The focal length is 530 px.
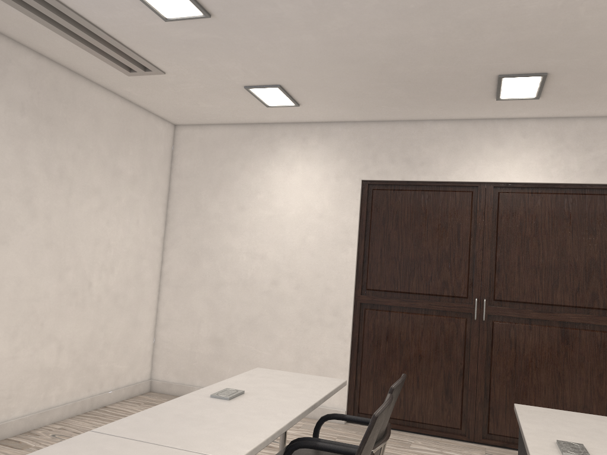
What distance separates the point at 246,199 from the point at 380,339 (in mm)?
1972

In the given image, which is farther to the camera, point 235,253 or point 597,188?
point 235,253

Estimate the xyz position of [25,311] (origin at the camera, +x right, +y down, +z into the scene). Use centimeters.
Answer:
(-215, 65, 406)

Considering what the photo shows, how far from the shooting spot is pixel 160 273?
5765mm

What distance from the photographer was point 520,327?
4.63 metres

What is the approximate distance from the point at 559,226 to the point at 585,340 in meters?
0.99

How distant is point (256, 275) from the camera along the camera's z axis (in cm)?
541

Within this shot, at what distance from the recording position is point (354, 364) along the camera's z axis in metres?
5.04

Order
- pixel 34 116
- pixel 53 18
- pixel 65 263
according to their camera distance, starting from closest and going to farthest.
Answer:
pixel 53 18, pixel 34 116, pixel 65 263

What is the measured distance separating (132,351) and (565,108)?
183 inches

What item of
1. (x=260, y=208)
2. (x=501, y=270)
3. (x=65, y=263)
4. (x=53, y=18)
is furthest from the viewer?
(x=260, y=208)

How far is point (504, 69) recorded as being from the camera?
3.71 meters

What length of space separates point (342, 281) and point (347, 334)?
51 centimetres

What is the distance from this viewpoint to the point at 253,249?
17.9 ft

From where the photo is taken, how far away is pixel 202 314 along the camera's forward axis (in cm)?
556

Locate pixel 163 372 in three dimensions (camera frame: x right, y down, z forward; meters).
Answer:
(-1.50, 1.56, 5.63)

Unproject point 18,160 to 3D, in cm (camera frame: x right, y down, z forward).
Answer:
(-214, -50, 393)

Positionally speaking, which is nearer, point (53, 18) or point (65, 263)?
point (53, 18)

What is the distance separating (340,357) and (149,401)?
1962 millimetres

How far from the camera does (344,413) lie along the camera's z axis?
195 inches

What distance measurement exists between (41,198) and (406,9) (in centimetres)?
308

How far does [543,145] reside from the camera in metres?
4.68
